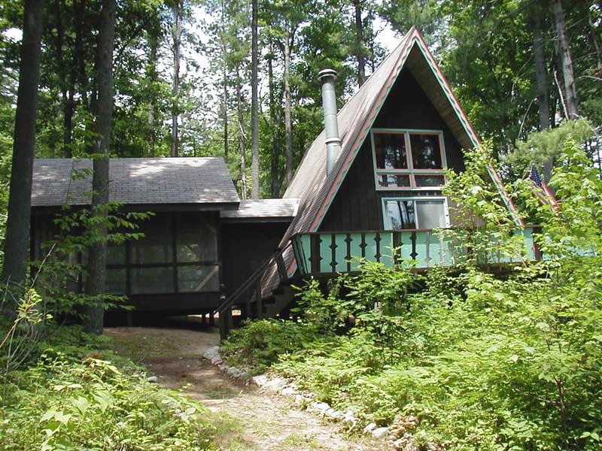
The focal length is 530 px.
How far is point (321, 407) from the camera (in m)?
5.908
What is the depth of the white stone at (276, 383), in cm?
717.2
